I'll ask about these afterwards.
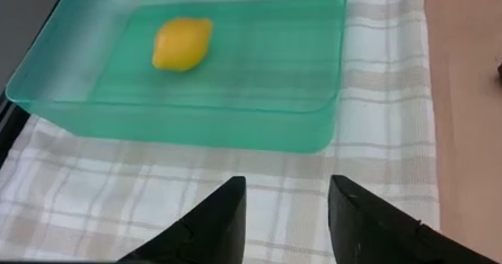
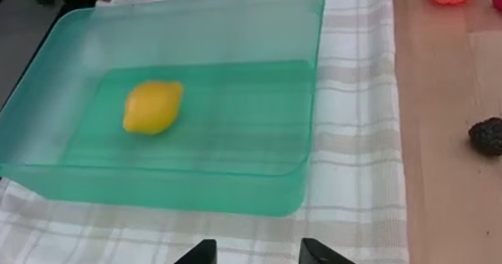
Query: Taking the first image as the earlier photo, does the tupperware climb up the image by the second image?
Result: no
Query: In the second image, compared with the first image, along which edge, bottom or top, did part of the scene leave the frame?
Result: bottom
